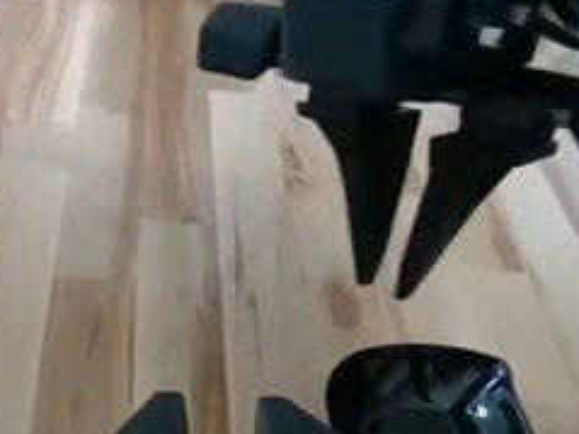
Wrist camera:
Operator: Does the camera see the point at [132, 287] from a shorter distance than the point at [100, 71]? True or false?
Robot: true
Operator: Camera-to-point at [98, 372] range? Measure in mm. Just the number.
Robot: 355
Operator: Is the point at [357, 384] in front of the point at [497, 78], as seen from the camera? True or false?
Robot: false
Operator: Of the point at [316, 229] and the point at [272, 110], which lies nearer to the camera?
Robot: point at [316, 229]
Operator: For the log: distance between the point at [100, 71] and the point at [357, 384]? Measure in mm. Just the number.
Robot: 314
